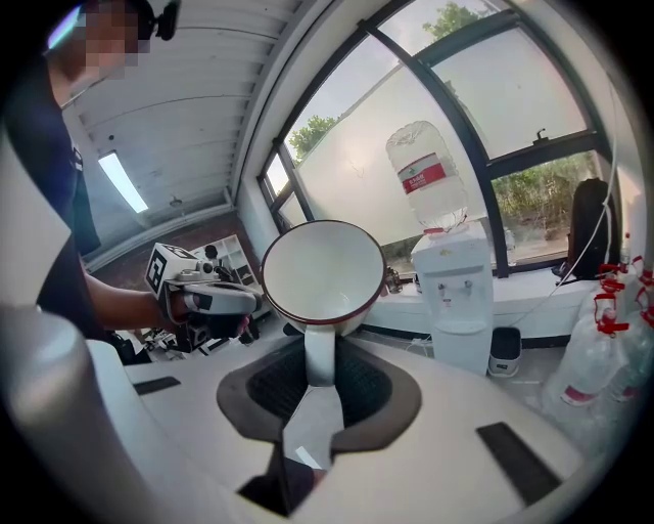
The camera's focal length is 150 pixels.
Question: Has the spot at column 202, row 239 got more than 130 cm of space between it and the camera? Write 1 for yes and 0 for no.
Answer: 1

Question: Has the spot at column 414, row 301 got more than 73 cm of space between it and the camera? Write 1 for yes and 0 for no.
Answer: 1

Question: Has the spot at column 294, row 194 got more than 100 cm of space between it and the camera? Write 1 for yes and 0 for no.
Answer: 1

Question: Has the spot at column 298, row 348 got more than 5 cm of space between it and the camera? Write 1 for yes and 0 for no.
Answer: 1

